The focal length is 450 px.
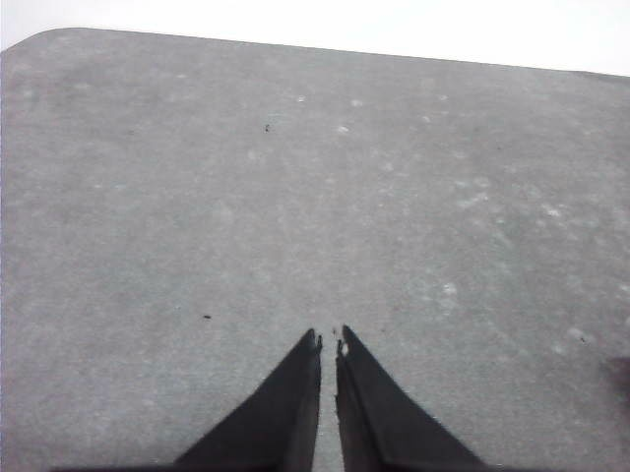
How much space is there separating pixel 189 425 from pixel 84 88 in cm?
42.7

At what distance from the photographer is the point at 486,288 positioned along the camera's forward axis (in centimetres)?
29.9

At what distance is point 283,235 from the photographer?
12.70 inches

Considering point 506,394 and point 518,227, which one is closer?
point 506,394

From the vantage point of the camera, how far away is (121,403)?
0.697 ft

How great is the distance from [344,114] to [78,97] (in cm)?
28.1

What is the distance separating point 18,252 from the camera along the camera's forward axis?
285 mm

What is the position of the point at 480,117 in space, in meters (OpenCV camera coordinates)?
(0.180, -0.139, 0.528)

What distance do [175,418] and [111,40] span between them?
0.596 m

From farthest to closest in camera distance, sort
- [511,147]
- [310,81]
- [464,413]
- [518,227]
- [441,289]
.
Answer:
[310,81] > [511,147] > [518,227] > [441,289] > [464,413]

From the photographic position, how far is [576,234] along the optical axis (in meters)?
0.356

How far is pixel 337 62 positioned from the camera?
646mm

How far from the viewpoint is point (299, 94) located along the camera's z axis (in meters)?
0.534

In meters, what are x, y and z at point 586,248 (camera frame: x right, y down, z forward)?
(0.197, 0.010, 0.343)

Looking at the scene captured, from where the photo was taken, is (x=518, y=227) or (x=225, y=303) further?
(x=518, y=227)

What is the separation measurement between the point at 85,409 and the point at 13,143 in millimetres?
290

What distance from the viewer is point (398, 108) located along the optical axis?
0.529 metres

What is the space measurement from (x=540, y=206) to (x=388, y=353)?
22.1 centimetres

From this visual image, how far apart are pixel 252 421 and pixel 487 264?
271 mm

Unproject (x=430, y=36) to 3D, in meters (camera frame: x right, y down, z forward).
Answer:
(0.156, -0.301, 0.681)

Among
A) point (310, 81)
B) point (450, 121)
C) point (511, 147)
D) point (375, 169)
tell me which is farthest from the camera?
point (310, 81)

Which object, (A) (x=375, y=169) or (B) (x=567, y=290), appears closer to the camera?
(B) (x=567, y=290)

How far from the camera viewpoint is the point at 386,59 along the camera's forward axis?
676 mm
